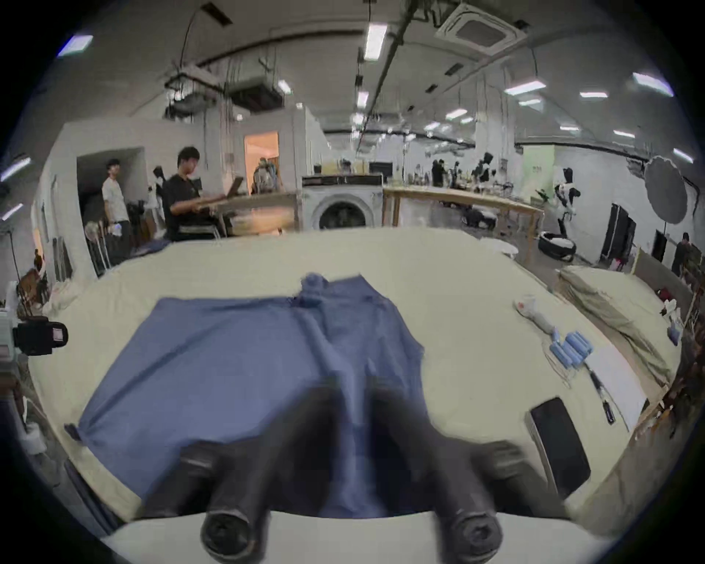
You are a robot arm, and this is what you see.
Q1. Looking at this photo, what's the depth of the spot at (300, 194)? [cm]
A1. roughly 140.7 centimetres

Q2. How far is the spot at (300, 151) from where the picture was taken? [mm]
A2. roughly 5285 millimetres

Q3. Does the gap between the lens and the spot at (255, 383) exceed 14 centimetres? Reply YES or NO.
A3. YES

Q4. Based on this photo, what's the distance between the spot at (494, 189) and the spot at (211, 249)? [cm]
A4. roughly 454.5 centimetres

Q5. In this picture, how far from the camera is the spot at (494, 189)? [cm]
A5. roughly 324.3 centimetres

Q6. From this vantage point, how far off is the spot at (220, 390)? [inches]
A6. roughly 9.9 inches

